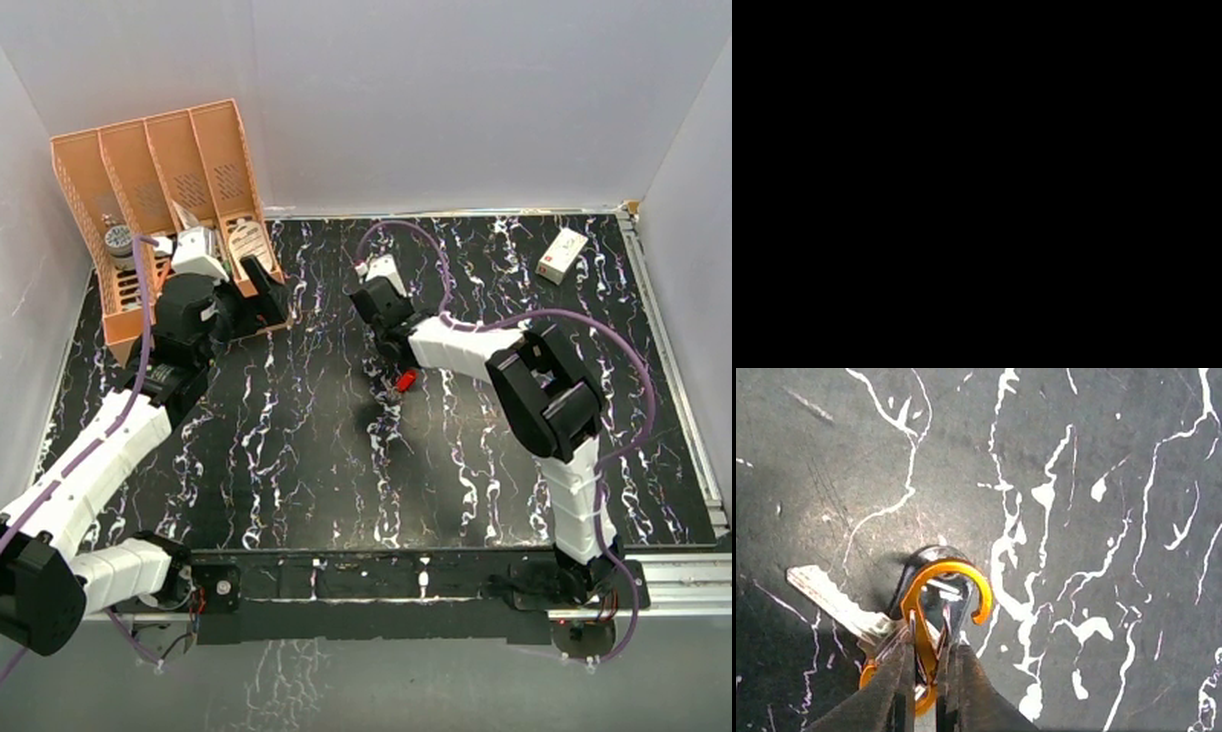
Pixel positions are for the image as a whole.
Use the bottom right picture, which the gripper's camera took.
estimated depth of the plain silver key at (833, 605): 6 inches
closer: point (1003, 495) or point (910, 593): point (910, 593)
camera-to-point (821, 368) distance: 6 inches
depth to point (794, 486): 6 inches
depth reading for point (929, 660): 6 inches
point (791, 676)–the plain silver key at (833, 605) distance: 1 inch
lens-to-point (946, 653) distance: 6 inches
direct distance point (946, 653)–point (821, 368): 3 inches
